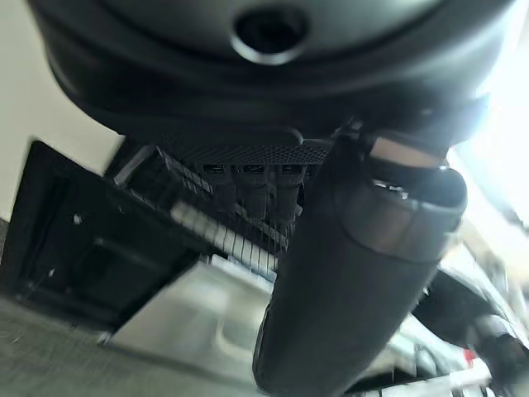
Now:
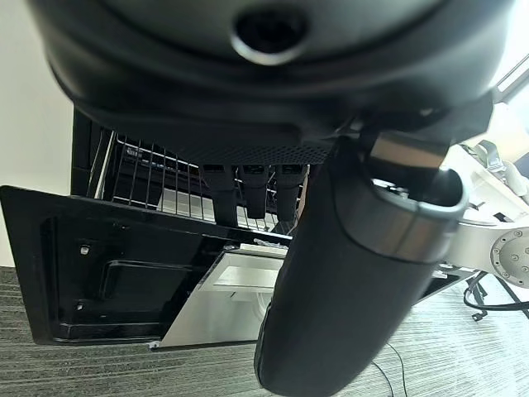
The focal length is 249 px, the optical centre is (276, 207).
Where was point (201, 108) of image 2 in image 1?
on the gripper
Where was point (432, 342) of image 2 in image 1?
out of view
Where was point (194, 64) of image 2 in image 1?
on the gripper
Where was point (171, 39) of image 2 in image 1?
on the gripper
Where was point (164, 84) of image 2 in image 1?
on the gripper
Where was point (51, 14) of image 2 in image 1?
on the gripper
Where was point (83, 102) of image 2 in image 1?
on the gripper
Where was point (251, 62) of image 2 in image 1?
on the gripper
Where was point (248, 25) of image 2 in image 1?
on the gripper
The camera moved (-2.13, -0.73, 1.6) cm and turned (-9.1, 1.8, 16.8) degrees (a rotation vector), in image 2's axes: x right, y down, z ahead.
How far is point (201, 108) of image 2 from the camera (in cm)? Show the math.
Match in image 1: it moves with the camera, so can't triangulate
Depth ~ 5.1 cm
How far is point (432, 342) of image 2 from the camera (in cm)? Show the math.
Match in image 1: out of view, so can't triangulate
Depth ~ 122.8 cm
